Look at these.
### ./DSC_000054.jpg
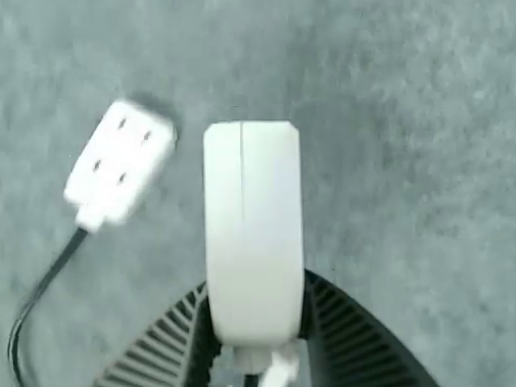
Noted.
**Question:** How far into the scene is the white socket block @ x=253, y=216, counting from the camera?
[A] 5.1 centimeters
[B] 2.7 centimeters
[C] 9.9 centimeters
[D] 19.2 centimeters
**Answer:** C

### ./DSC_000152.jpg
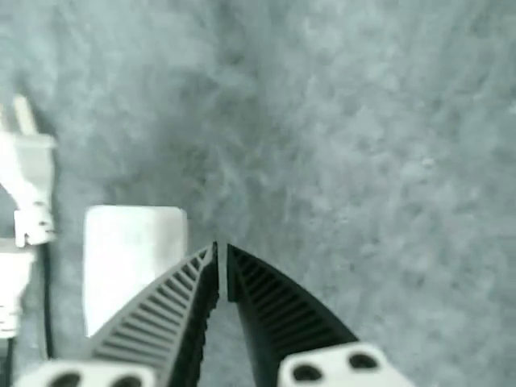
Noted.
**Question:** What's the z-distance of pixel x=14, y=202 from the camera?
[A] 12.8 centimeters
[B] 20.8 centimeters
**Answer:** A

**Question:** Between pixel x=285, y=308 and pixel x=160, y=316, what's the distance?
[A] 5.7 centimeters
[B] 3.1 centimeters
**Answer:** B

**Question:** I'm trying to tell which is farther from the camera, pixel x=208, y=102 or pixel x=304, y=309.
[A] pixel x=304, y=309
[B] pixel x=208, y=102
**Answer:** B

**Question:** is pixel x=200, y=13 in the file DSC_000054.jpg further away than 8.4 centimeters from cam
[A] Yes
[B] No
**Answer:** A

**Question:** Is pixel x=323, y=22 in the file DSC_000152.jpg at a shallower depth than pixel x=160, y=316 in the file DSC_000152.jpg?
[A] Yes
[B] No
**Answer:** B

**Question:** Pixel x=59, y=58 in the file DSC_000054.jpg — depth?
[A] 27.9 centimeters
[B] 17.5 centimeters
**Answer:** B

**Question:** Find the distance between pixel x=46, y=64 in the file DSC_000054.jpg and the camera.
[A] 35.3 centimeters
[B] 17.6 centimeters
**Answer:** B

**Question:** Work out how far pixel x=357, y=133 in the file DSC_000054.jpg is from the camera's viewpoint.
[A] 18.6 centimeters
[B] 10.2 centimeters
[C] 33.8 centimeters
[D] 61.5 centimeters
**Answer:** A

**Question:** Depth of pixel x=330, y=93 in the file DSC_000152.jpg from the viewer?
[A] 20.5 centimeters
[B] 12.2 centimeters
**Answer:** B

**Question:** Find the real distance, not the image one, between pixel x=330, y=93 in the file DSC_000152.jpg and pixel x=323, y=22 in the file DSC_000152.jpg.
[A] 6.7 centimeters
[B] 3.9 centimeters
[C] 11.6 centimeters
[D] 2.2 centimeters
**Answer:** D

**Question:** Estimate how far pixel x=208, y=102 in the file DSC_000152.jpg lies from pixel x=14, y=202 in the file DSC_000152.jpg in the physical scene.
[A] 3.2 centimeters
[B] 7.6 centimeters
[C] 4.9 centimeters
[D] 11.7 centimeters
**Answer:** B

